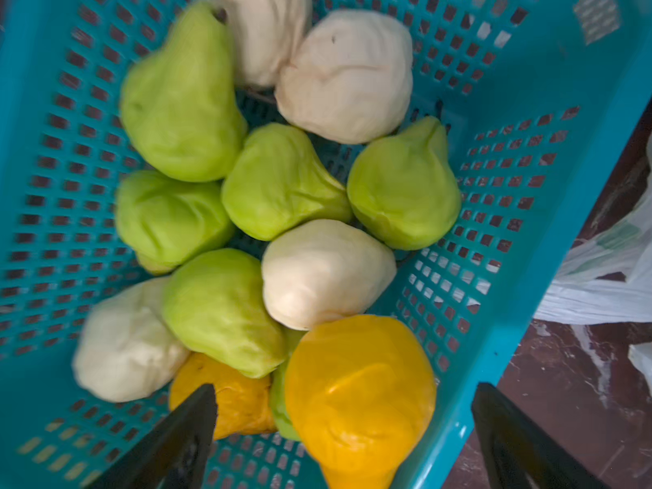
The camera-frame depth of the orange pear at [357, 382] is 10.7 cm.
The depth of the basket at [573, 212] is 10.5 cm.
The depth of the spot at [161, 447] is 7.2 cm.
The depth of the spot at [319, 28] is 14.9 cm.
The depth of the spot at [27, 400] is 18.3 cm.
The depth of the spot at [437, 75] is 17.9 cm.
